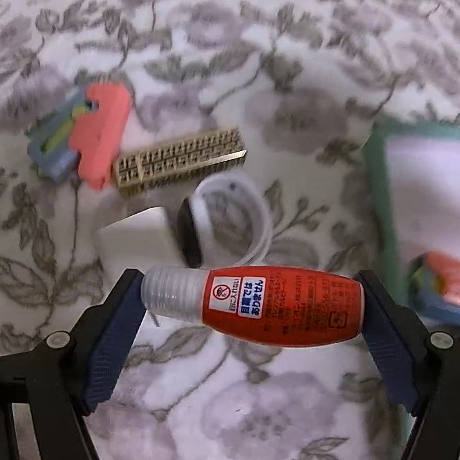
With x increasing to the right across the image, is the x-coordinate of the orange-blue toy greater than that of the gold patterned bar?
=> no
If a printed copy of the photo were rotated by 180 degrees twice, where would the orange-blue toy be, left or right?
=> left
If the photo were flipped upside down, which of the small red bottle near (x=275, y=306) or the gold patterned bar would end up nearer the top edge?
=> the small red bottle
Shifting my gaze from the gold patterned bar to the small red bottle near (x=275, y=306) in this shot, do my eyes move right or left?
=> right
Once the image is turned upside down by a half-turn rotation, is the white block near (x=141, y=239) on the right or left of the small red bottle near (x=275, y=306)?
=> right
Where should a robot be, right or left of the white block near (x=141, y=239), to pull it away from the side edge of the picture it's nearest?
=> right
